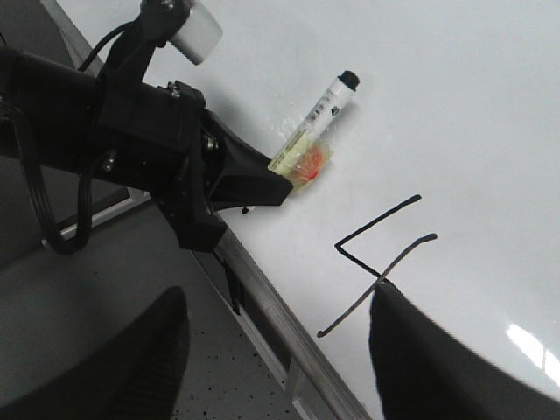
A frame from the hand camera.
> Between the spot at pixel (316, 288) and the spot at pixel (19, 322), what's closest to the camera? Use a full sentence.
From the camera's viewpoint, the closer of the spot at pixel (316, 288) and the spot at pixel (19, 322) is the spot at pixel (316, 288).
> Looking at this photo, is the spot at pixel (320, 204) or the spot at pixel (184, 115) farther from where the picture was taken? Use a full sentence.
Of the spot at pixel (320, 204) and the spot at pixel (184, 115), the camera is farther from the spot at pixel (320, 204).
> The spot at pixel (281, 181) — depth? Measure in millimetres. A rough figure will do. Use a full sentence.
Measured from the camera, the spot at pixel (281, 181) is 297 millimetres away.
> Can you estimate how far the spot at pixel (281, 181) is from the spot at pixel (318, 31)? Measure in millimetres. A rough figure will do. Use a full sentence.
The distance of the spot at pixel (318, 31) from the spot at pixel (281, 181) is about 129 millimetres.
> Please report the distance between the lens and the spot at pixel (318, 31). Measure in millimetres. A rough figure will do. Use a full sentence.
From the look of it, the spot at pixel (318, 31) is 337 millimetres from the camera.
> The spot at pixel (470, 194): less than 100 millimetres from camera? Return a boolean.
False
